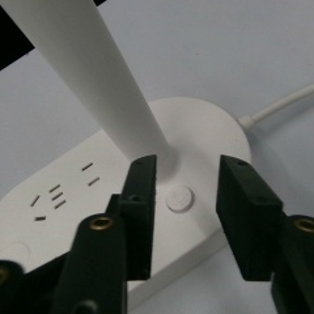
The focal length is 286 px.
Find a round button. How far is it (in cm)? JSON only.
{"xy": [179, 198], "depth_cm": 14.5}
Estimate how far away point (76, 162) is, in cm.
18.2
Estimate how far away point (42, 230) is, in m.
0.16
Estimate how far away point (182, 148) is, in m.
0.16
